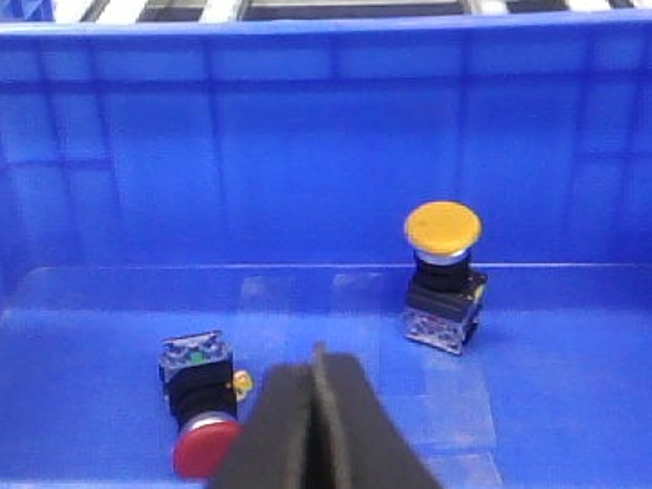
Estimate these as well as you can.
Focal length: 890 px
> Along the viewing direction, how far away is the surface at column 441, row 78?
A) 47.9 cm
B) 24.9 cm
A
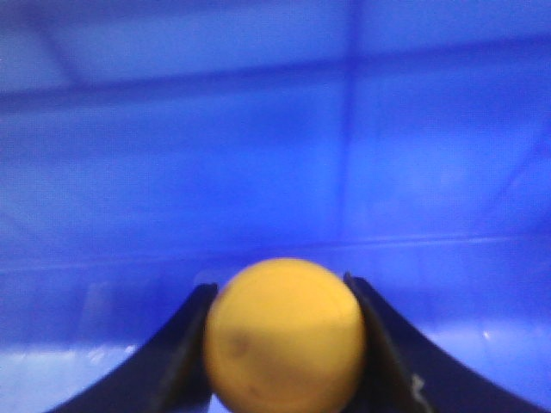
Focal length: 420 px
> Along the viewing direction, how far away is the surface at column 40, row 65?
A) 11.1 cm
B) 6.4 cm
A
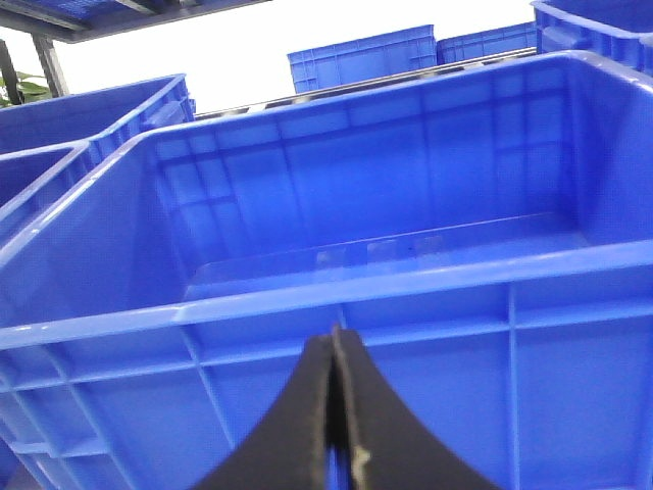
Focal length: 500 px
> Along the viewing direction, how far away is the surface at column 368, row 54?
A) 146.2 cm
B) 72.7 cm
A
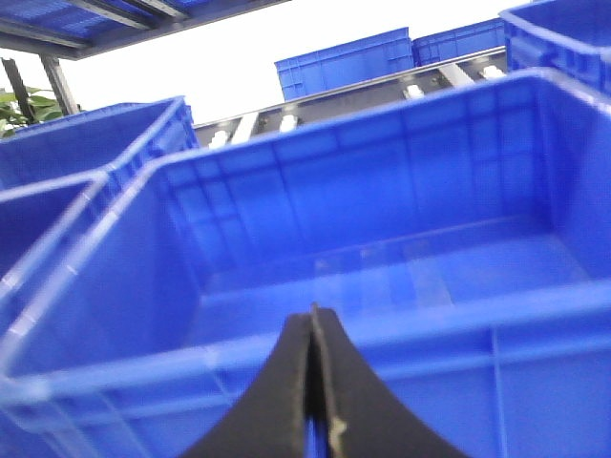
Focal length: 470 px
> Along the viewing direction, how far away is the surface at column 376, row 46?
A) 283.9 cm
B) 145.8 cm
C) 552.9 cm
B
